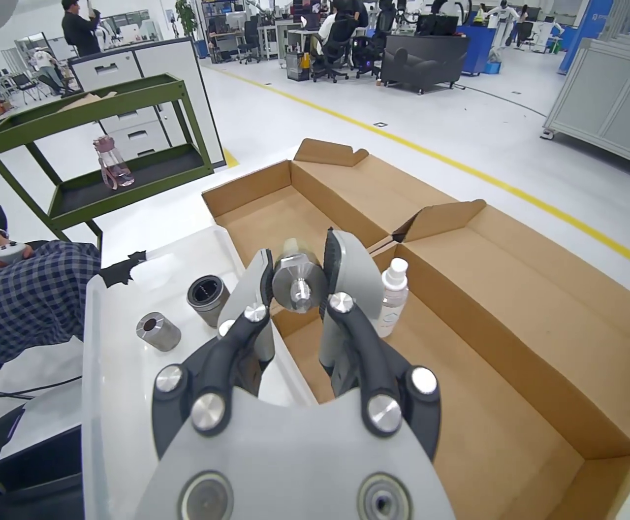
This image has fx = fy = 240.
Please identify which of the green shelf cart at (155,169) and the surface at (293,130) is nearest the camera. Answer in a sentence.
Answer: Pretty sure it's the green shelf cart at (155,169).
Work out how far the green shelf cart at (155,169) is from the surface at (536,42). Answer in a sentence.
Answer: My estimate is 23.9 feet.
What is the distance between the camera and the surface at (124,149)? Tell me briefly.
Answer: 5.5 feet, roughly.
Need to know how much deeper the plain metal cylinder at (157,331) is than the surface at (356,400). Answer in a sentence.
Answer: The plain metal cylinder at (157,331) sits 0.8 feet further back.
